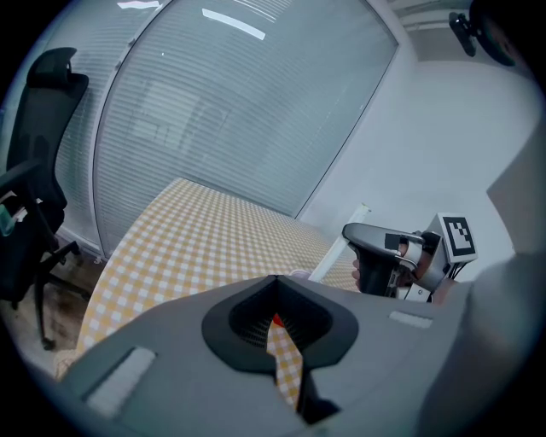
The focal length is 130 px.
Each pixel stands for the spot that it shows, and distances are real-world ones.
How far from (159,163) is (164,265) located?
0.45 metres

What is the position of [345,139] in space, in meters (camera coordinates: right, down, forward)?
(0.375, -0.408, 0.560)

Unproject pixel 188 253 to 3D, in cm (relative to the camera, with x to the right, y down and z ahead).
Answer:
(-15.2, 6.5, 20.2)

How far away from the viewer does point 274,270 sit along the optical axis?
0.912 ft

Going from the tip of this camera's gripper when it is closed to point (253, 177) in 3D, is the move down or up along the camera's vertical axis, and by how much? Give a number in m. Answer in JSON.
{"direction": "up", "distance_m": 0.230}

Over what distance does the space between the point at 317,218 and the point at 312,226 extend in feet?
0.20

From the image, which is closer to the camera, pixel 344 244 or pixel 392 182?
pixel 344 244

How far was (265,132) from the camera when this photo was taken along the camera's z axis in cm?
46.2

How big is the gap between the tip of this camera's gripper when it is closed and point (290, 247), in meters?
0.28

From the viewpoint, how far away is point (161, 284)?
0.13 m

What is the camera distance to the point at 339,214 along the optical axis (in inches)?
23.99

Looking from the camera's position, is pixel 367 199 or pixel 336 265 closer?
pixel 336 265

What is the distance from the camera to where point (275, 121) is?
17.60 inches

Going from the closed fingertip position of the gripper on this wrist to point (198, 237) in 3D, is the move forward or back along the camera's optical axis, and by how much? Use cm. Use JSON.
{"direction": "forward", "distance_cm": 13.4}

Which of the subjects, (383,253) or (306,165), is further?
(306,165)

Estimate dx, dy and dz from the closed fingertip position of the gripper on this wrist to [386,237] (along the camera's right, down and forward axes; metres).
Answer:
(0.131, -0.029, 0.019)

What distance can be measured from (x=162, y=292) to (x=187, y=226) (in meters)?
0.15

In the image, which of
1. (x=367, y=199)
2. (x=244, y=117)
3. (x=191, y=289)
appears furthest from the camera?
(x=367, y=199)

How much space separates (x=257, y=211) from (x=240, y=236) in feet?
0.59

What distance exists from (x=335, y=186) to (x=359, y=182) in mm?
123

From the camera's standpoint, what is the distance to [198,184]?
414 mm

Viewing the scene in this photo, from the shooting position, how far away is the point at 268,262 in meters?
0.29

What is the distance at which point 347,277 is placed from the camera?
0.40m

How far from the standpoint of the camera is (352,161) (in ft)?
1.84

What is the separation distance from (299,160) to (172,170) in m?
0.54

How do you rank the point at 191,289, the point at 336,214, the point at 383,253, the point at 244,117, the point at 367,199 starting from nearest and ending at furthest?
the point at 383,253
the point at 191,289
the point at 244,117
the point at 367,199
the point at 336,214

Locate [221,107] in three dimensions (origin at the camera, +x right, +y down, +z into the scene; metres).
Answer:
(-0.191, -0.399, 0.364)
